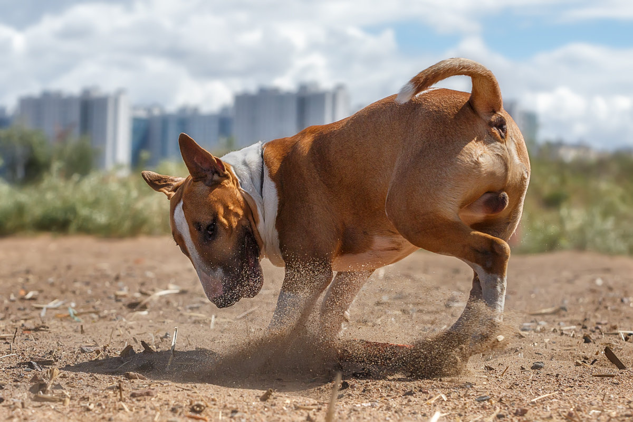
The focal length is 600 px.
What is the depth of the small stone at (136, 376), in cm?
377.7
